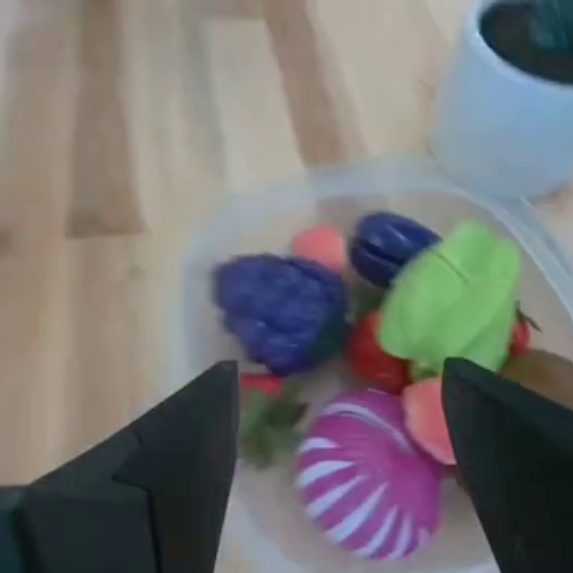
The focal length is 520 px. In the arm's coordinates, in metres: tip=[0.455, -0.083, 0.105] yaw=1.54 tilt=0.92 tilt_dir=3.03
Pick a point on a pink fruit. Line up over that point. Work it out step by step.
Pink fruit: pixel (366, 479)
Spot straight below the gripper: (302, 464)
Error right in the picture ≈ 0.019 m
Error up in the picture ≈ -0.006 m
Picture right, in the arm's axes = (cos(yaw), sin(yaw)) = (cos(1.54), sin(1.54)) = (0.031, 1.000)
Picture up, in the arm's axes = (-sin(yaw), cos(yaw)) = (-1.000, 0.031)
Move = error right * picture right + error up * picture up = 0.019 * (0.031, 1.000) + (-0.006) * (-1.000, 0.031) = (0.007, 0.019) m
New position = tip + move = (0.455, -0.083) + (0.007, 0.019) = (0.462, -0.064) m
Distance to move = sqrt(0.007^2 + 0.019^2) = 0.02025 m
Lined up to begin with (within 0.02 m)? 0.02025 >= 0.02, so no
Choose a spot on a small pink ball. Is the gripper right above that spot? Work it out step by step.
Small pink ball: pixel (317, 244)
Spot straight below the gripper: (302, 464)
Error right in the picture ≈ 0.008 m
Error up in the picture ≈ 0.097 m
Picture right, in the arm's axes = (cos(yaw), sin(yaw)) = (cos(1.54), sin(1.54)) = (0.031, 1.000)
Picture up, in the arm's axes = (-sin(yaw), cos(yaw)) = (-1.000, 0.031)
Move = error right * picture right + error up * picture up = 0.008 * (0.031, 1.000) + 0.097 * (-1.000, 0.031) = (-0.097, 0.011) m
New position = tip + move = (0.455, -0.083) + (-0.097, 0.011) = (0.358, -0.072) m
Distance to move = sqrt((-0.097)^2 + 0.011^2) = 0.098 m
Lined up (within 0.02 m)? 0.098 >= 0.02, so no
